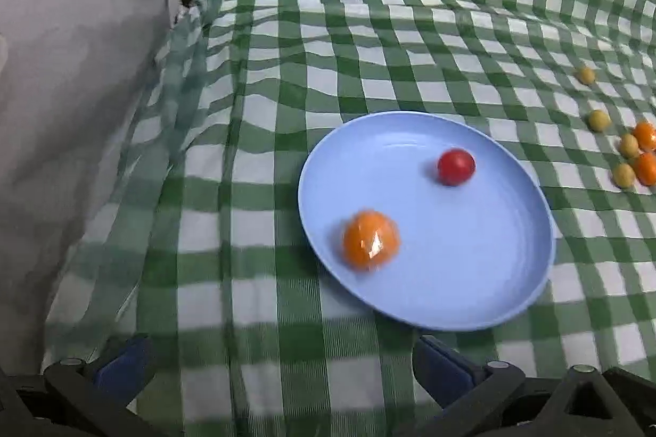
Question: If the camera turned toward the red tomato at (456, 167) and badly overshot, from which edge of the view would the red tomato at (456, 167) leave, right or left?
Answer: Left.

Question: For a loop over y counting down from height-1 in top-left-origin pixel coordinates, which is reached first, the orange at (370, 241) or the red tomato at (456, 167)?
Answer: The orange.

